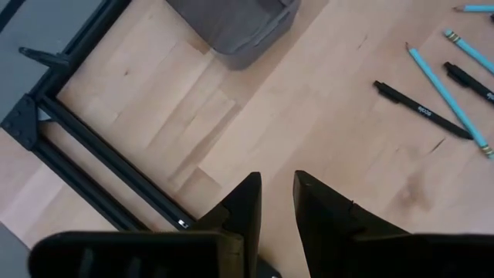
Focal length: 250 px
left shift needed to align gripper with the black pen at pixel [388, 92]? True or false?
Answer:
false
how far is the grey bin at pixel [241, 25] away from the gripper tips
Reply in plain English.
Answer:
The gap is 12.3 in.
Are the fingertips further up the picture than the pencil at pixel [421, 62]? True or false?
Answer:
False.
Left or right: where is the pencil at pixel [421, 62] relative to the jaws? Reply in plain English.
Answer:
right
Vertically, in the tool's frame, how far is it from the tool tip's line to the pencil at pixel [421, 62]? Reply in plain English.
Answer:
1.7 in up relative to the gripper axis.
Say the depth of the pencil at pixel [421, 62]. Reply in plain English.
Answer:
13.1 in, roughly.
